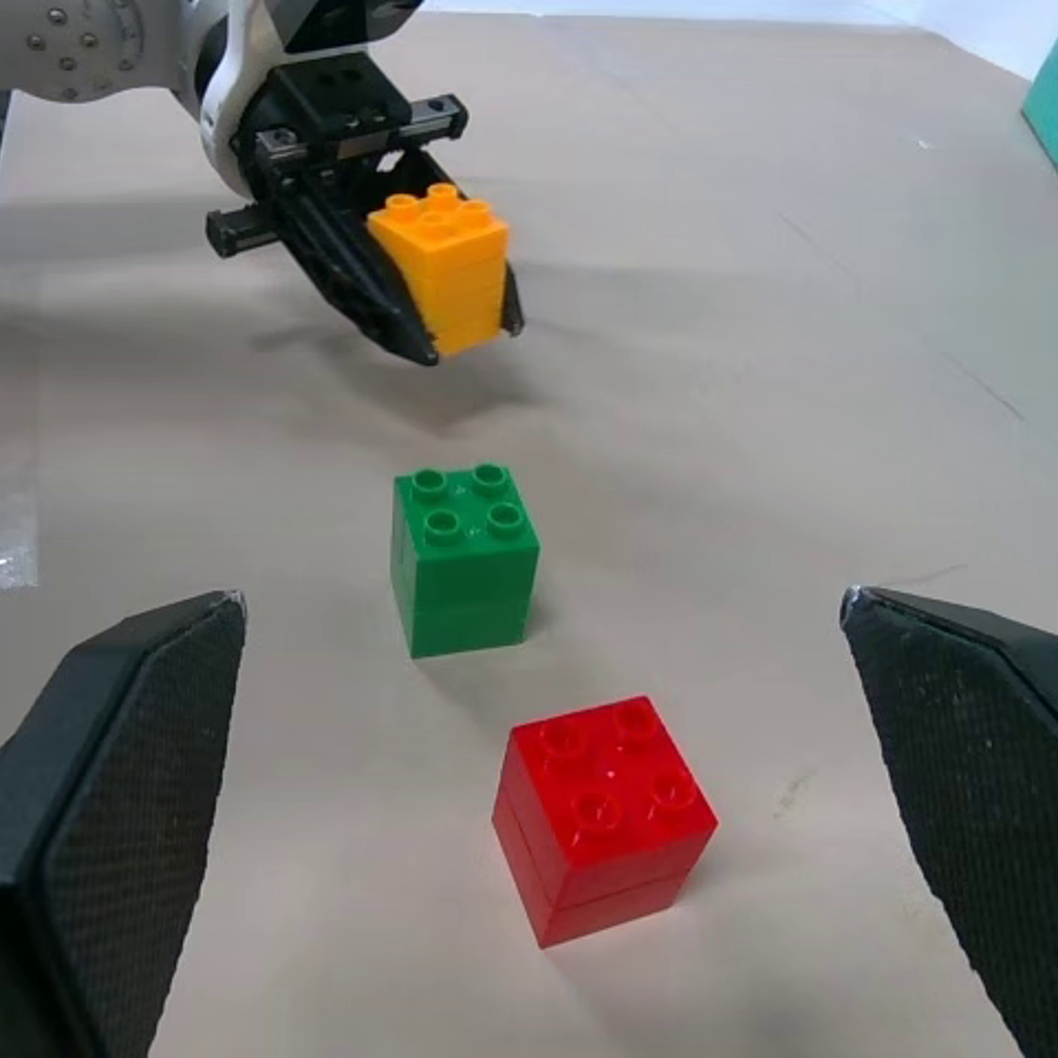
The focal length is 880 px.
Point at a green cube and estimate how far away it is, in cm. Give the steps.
Pixel: (466, 545)
Edge pixels: (456, 473), (473, 649)
Span in pixels = √((473 - 456)² + (649 - 473)²) = 177 px
Physical span ≈ 4.4 cm
Depth = focal length · physical span / span in pixels = 880 · 4.4 / 177 = 21.9 cm
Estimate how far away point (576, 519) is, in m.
0.262
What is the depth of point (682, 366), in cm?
32.8
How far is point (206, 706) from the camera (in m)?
0.087
